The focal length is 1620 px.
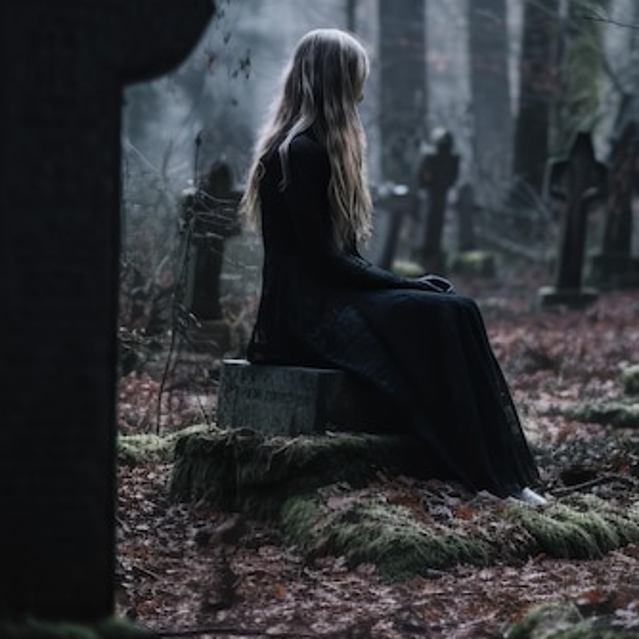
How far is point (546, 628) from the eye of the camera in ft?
17.1

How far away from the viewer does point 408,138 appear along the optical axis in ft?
85.8

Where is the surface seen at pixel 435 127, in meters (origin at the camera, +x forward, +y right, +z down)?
(29.68, 2.13, -3.55)

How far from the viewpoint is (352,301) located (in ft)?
25.6

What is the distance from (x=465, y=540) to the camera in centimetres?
677

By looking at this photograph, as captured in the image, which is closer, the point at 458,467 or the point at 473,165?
the point at 458,467

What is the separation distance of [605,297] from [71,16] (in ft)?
51.0

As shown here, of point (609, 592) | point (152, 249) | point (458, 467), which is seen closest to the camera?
point (609, 592)

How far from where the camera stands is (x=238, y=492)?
7.64 meters

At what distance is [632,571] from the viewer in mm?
6559

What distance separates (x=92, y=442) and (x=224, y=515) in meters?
3.70

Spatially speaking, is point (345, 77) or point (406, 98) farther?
point (406, 98)

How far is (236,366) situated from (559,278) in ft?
34.3

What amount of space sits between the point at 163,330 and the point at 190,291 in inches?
19.8

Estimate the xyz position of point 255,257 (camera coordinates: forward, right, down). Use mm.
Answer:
(14960, -591, -575)

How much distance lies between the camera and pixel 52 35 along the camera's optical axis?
3840 mm

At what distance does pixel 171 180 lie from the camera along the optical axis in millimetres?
15805

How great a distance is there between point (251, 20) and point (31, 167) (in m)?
42.6

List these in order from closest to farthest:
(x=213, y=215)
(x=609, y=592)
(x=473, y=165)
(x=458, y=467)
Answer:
1. (x=609, y=592)
2. (x=458, y=467)
3. (x=213, y=215)
4. (x=473, y=165)

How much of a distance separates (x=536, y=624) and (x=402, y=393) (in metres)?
2.47

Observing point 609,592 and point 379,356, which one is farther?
point 379,356

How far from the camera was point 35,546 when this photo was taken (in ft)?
12.8

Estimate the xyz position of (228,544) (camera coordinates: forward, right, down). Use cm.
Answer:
(726, -40, 100)
